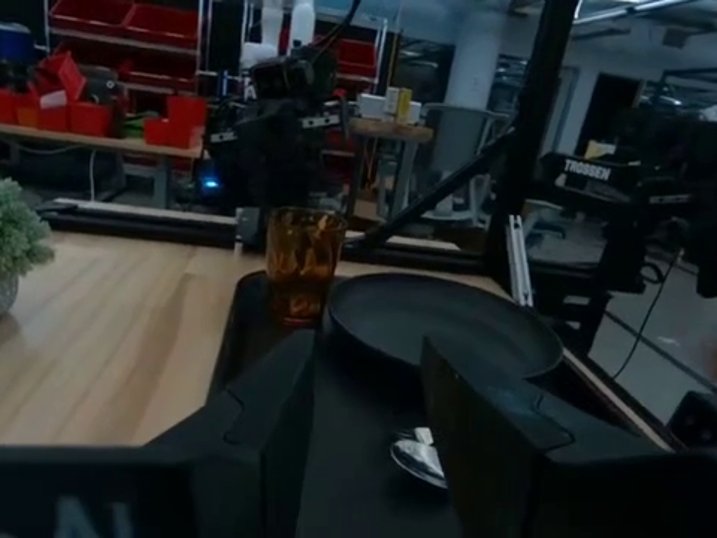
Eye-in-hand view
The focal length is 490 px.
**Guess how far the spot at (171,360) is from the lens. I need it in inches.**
16.9in

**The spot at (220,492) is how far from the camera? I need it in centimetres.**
4.1cm

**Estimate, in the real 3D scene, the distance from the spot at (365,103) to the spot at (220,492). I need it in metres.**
2.295m

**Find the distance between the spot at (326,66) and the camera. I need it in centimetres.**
61.4cm

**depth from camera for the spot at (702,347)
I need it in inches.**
108.4in

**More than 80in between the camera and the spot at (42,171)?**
yes

